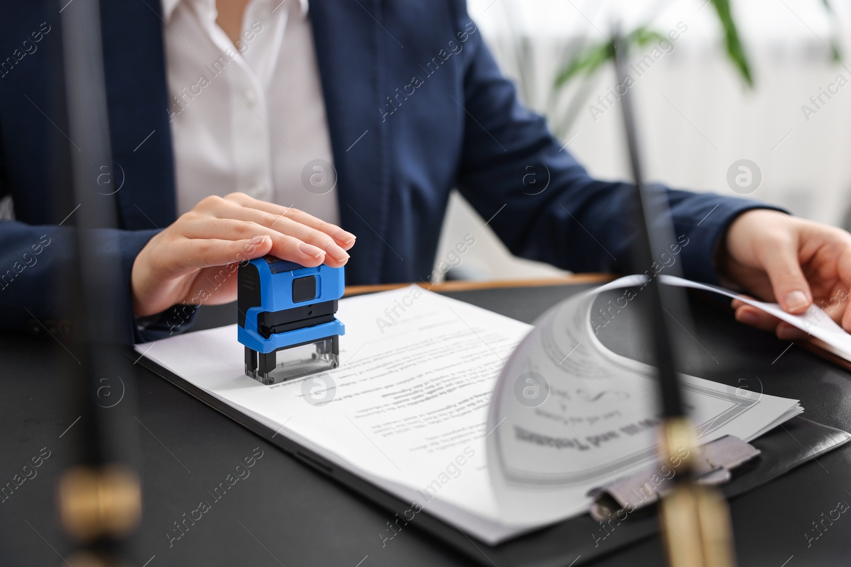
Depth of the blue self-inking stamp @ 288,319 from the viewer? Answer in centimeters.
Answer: 50.7
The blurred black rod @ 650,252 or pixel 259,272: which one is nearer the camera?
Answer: blurred black rod @ 650,252
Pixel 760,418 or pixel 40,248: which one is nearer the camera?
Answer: pixel 760,418
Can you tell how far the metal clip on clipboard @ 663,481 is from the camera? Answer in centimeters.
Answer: 41.1
